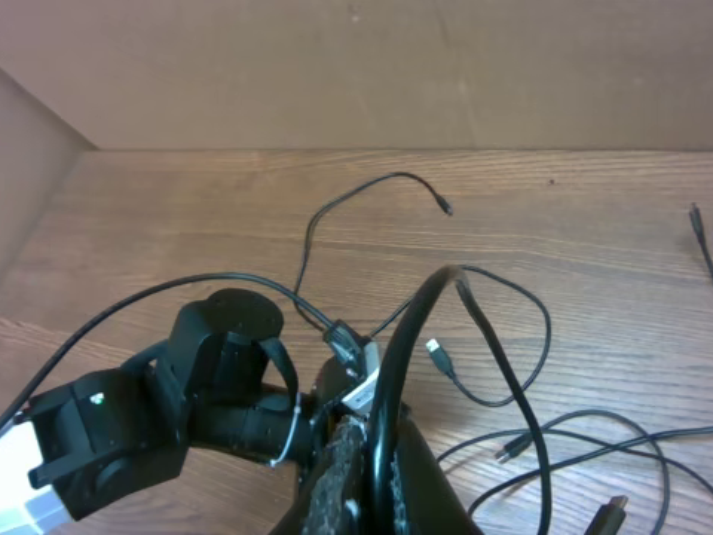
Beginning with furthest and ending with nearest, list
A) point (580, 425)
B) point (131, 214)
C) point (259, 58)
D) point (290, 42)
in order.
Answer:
1. point (131, 214)
2. point (259, 58)
3. point (290, 42)
4. point (580, 425)

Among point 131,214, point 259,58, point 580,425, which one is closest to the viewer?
point 580,425

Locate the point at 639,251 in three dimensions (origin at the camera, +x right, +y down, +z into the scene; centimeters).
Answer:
(31.7, -1.7, 51.6)

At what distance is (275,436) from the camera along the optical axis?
373mm

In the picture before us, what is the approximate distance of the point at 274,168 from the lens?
0.812 meters

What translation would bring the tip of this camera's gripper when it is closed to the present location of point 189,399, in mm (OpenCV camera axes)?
(-120, 56, 243)

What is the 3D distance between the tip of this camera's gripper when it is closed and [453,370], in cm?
46.7

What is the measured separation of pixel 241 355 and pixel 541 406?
322 mm

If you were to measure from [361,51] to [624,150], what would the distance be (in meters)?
0.347

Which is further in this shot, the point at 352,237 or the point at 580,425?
the point at 352,237

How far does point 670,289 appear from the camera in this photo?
1.595 feet

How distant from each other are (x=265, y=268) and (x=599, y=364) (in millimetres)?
465

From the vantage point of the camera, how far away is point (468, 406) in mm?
518

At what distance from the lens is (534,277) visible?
553 millimetres

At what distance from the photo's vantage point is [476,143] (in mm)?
657

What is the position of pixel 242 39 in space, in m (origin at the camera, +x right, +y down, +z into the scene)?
(-0.145, -0.293, 0.626)

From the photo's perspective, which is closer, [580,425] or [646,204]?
[580,425]

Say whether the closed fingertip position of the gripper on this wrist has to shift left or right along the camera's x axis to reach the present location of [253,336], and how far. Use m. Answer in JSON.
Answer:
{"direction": "left", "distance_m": 0.076}

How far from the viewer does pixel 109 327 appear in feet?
2.614

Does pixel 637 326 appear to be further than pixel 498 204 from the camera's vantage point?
No

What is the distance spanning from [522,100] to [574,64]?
3.02 inches

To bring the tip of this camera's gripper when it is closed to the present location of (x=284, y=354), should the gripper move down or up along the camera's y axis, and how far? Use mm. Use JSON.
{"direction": "down", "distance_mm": 29}

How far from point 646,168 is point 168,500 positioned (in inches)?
28.19

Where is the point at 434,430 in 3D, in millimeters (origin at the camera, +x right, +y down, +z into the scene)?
(86, 178, 523)

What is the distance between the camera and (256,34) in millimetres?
610

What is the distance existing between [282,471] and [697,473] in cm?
42.8

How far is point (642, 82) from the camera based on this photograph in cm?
48.4
